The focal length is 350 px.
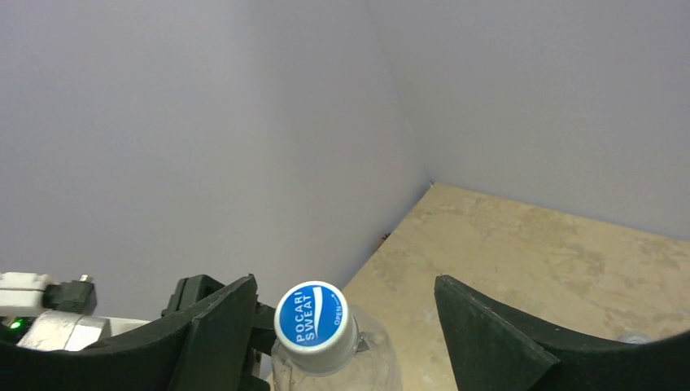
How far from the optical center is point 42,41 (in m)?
0.450

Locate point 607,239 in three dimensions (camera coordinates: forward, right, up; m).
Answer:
(0.660, 0.484, -0.076)

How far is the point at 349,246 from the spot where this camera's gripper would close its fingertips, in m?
0.728

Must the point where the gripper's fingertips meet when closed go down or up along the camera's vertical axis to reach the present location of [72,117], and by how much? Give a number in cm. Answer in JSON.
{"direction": "up", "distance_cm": 15.0}

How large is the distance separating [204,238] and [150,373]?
620mm

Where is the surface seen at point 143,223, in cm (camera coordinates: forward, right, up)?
(57.4, -34.0, -3.9)

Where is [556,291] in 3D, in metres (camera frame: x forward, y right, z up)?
(0.633, 0.372, -0.166)

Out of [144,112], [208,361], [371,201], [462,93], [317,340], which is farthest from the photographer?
[371,201]

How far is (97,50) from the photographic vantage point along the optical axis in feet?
1.594

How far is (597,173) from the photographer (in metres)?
0.636

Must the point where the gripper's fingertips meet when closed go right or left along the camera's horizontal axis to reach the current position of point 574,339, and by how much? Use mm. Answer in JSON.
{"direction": "right", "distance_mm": 49}

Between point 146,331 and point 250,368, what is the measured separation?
0.173 m

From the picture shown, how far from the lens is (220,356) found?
10.2 cm

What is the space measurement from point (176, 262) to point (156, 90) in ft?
0.955

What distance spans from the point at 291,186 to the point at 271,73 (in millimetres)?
221

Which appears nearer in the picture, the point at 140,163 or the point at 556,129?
the point at 140,163

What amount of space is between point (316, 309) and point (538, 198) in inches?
30.00

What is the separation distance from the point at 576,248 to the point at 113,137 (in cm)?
82.5

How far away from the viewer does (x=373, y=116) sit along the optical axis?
82.1 centimetres

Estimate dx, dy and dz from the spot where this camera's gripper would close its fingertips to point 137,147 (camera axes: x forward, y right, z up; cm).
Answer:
(39.7, -33.0, 11.6)

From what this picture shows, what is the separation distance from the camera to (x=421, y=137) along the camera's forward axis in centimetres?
90.4

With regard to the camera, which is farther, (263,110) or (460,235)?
(460,235)

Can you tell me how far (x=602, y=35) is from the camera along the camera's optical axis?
492 millimetres

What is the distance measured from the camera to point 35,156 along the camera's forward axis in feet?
1.547

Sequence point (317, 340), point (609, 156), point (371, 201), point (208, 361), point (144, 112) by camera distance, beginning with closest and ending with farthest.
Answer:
1. point (208, 361)
2. point (317, 340)
3. point (144, 112)
4. point (609, 156)
5. point (371, 201)

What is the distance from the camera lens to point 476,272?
731 millimetres

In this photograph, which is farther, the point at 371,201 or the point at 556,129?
the point at 371,201
